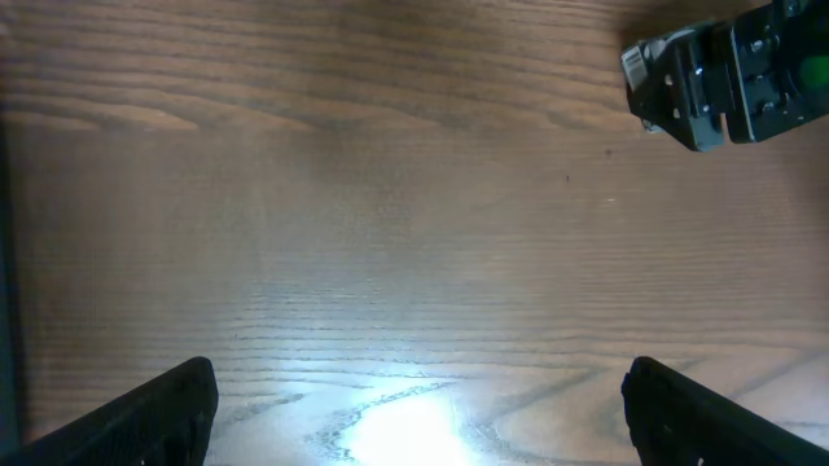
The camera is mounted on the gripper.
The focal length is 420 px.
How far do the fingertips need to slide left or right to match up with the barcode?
right: 6.1in
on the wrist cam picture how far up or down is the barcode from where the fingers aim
up: 1.9in
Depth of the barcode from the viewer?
11.7in
